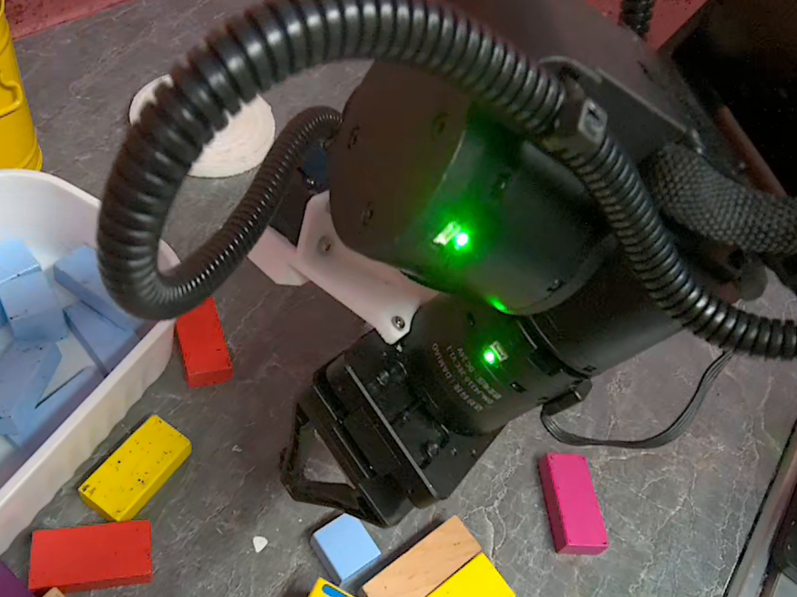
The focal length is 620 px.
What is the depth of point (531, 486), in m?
0.411
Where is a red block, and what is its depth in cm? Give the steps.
Position in the image: (92, 557)
Edge pixels: (29, 564), (151, 550)
Span in pixels = sqrt((151 - 29)**2 + (564 - 550)**2) = 123 px
True span ~ 6.1 cm
Depth = focal length * true span / span in pixels = 620 * 6.1 / 123 = 30.7 cm
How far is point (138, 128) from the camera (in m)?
0.090
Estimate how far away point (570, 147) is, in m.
0.121
